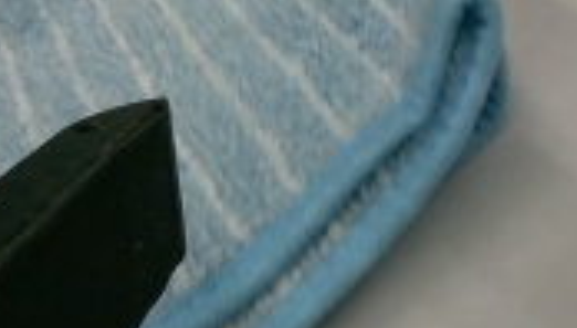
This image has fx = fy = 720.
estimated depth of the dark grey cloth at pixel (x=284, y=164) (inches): dark grey cloth not visible
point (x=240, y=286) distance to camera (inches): 5.6
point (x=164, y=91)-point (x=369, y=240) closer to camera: point (x=369, y=240)
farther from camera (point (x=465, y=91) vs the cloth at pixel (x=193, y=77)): cloth at pixel (x=193, y=77)
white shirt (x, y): not in frame
